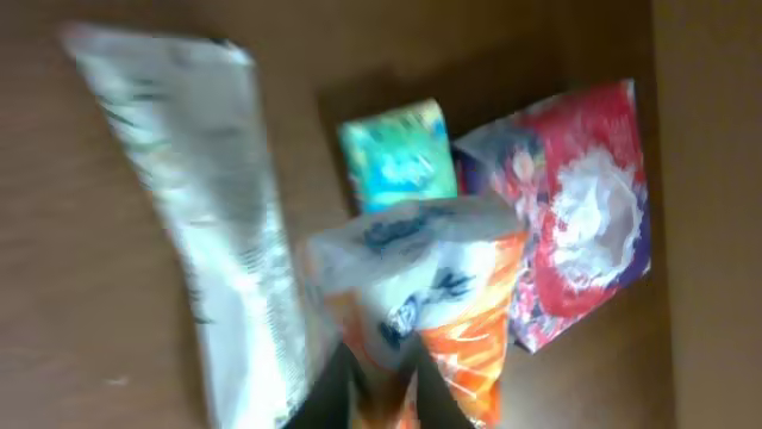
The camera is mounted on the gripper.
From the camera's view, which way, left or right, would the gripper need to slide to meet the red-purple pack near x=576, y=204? Right.
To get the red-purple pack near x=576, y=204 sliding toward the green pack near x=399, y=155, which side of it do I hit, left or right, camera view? Right.
